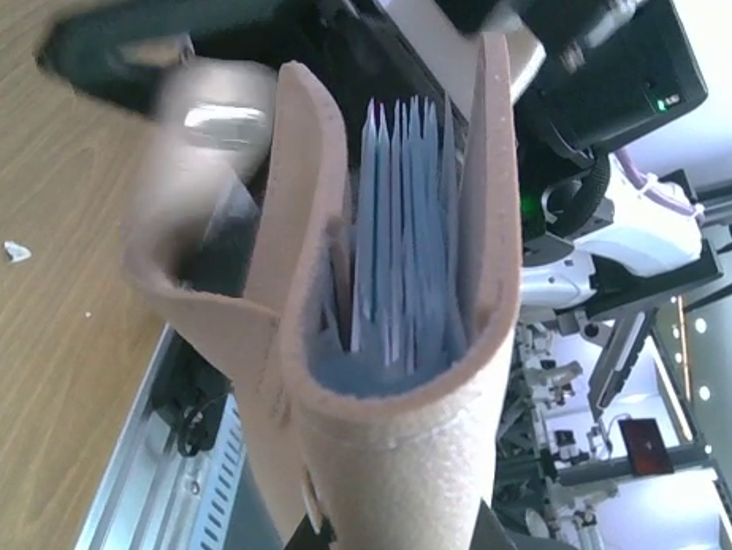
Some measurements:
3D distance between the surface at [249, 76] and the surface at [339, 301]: 0.13 m
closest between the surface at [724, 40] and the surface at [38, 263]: the surface at [38, 263]
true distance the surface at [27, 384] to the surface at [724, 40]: 0.73 m
